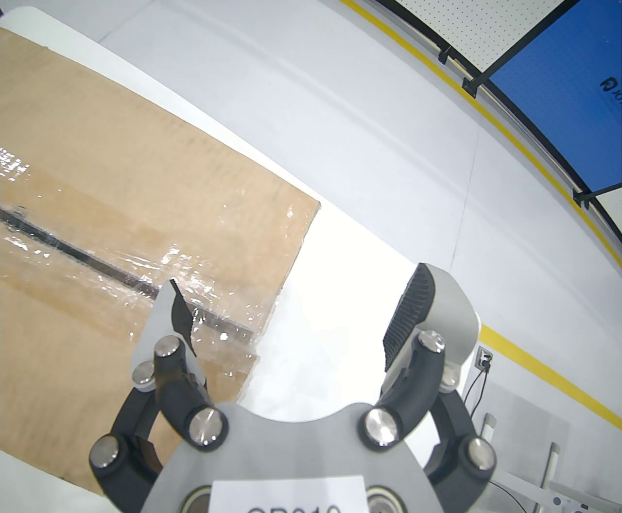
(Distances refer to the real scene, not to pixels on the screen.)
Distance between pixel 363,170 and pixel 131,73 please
1.05 meters
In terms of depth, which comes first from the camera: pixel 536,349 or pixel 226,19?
pixel 226,19
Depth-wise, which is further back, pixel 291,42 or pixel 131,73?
pixel 291,42
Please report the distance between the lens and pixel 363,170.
1.20 meters
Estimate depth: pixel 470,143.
1.48 meters
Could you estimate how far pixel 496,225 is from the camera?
1.41 meters
